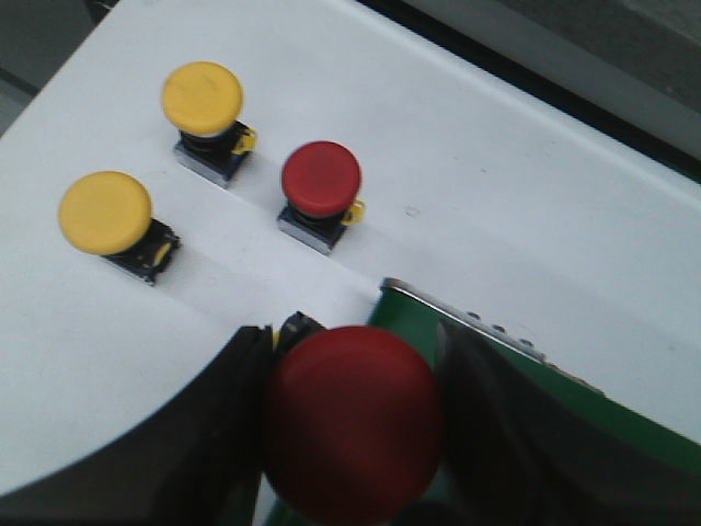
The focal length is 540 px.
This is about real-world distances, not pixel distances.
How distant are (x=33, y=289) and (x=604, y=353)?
1.082ft

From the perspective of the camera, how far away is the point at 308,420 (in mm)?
103

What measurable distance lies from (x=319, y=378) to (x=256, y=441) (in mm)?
17

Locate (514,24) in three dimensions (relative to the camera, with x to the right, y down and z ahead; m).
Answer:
(0.101, -0.132, 0.335)

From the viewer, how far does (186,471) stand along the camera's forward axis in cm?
6.7

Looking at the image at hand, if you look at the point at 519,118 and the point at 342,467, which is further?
the point at 519,118

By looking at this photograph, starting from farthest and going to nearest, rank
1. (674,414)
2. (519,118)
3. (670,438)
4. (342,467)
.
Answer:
1. (519,118)
2. (674,414)
3. (670,438)
4. (342,467)

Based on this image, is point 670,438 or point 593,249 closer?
point 670,438

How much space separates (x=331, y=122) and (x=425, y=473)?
273 mm

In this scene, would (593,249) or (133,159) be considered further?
(593,249)

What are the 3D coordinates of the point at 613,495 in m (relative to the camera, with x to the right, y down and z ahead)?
(0.029, 0.029, 0.060)

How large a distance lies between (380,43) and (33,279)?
259mm

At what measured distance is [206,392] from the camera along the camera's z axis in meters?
0.090

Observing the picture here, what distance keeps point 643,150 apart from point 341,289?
0.232 meters

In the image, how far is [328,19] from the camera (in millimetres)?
367

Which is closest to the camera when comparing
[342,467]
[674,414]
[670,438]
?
[342,467]

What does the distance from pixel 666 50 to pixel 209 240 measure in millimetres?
272

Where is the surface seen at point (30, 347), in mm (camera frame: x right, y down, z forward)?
(-170, 58, 286)

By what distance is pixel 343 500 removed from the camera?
3.93 inches

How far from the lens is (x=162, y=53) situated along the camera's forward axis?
34.4 centimetres

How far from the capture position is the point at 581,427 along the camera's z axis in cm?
8.1

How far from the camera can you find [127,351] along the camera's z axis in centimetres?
29.2

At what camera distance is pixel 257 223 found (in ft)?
1.057
